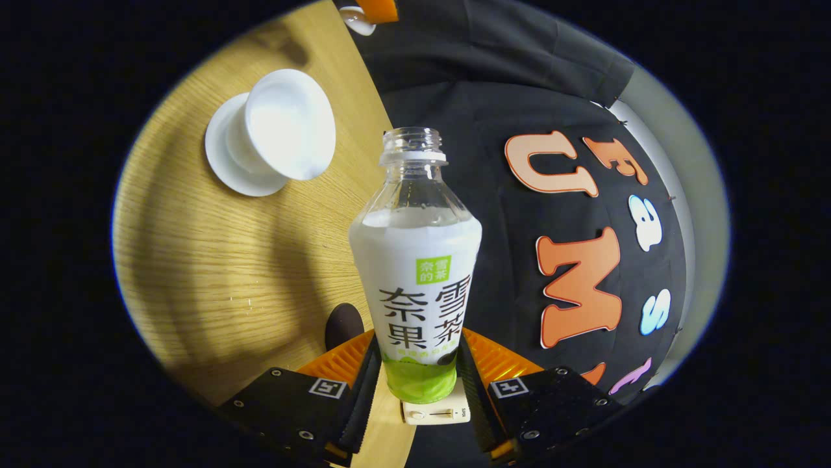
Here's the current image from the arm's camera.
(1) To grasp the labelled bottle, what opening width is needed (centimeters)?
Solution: 5 centimetres
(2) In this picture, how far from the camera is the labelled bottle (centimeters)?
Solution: 7 centimetres
